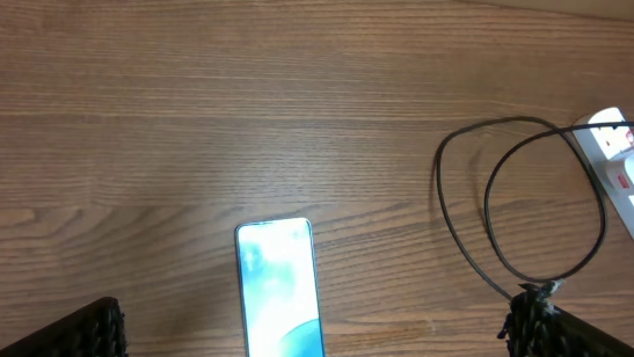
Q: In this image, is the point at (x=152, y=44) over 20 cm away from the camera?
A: Yep
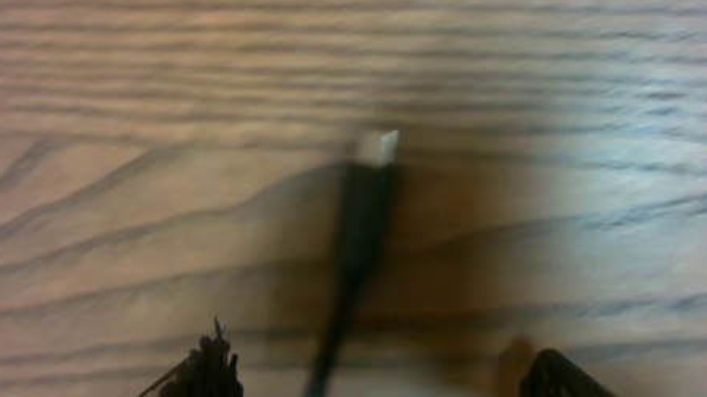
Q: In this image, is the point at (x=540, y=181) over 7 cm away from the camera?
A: Yep
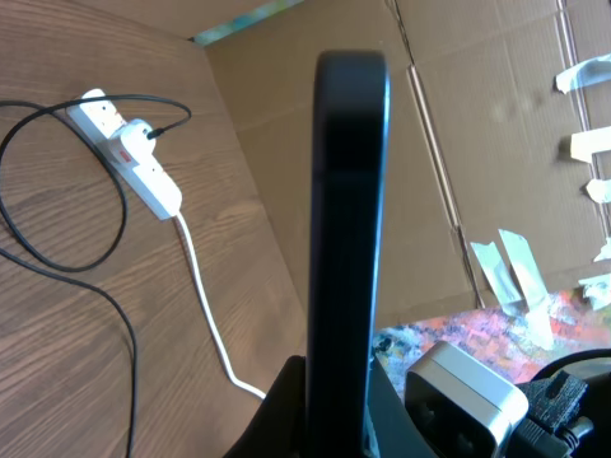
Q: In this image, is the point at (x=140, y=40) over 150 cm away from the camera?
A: Nope
